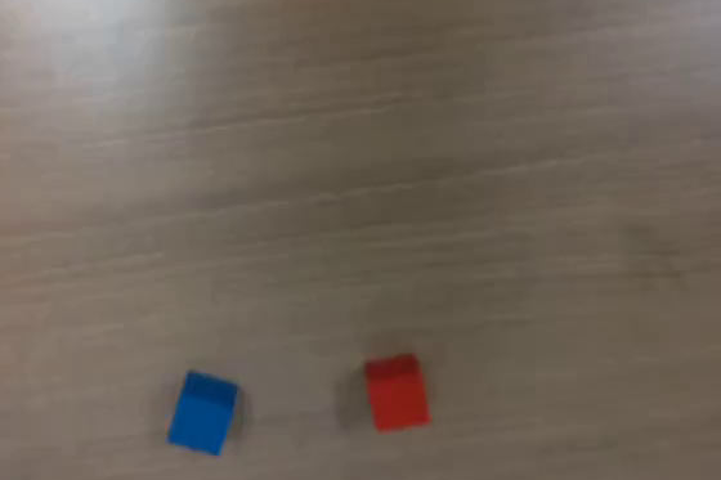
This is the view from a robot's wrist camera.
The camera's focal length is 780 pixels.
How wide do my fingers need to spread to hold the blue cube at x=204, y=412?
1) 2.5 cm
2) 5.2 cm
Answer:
1
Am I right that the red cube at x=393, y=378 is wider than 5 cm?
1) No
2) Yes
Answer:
1
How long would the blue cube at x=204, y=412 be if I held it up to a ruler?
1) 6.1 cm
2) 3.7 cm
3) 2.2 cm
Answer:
2
